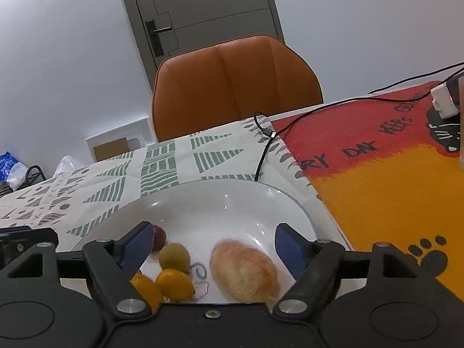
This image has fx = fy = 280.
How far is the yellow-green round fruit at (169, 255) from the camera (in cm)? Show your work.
Actual size ≈ 2.5 cm
Endpoints: (158, 254), (190, 259)
Size in the image = √((190 - 158)² + (259 - 254)²) = 32 px
Distance from the camera = focal length · actual size / size in the image = 280 · 2.5 / 32 = 21.9 cm
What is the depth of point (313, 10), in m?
1.074
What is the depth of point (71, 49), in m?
1.469
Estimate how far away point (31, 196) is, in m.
0.478
